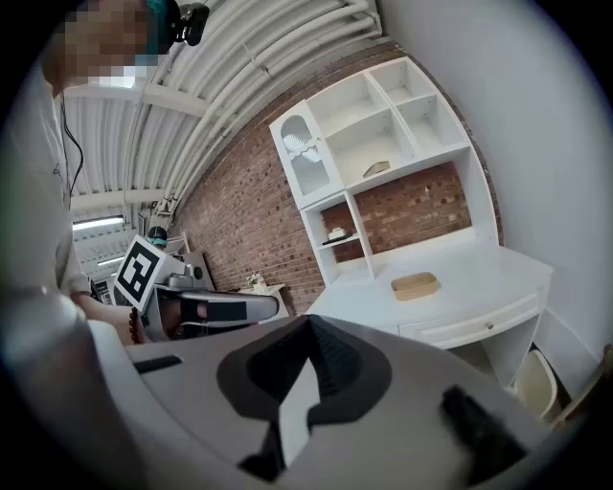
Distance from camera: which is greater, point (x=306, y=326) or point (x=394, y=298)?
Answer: point (x=394, y=298)
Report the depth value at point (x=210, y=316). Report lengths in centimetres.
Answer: 12.2 cm
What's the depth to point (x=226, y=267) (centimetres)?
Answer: 190.9 cm
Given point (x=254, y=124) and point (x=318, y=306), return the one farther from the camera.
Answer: point (x=254, y=124)
